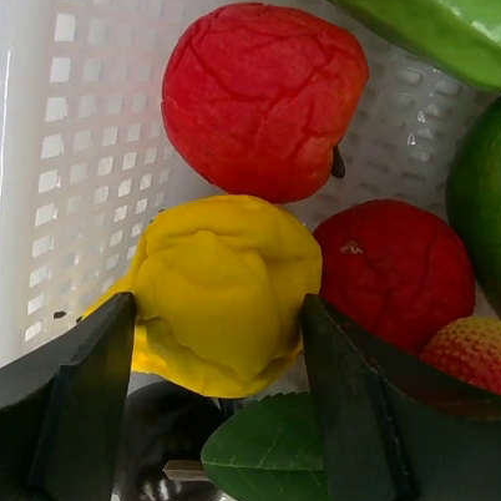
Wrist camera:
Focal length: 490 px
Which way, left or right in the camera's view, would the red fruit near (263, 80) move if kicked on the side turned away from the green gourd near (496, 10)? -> right
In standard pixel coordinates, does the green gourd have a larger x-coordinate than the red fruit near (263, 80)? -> yes
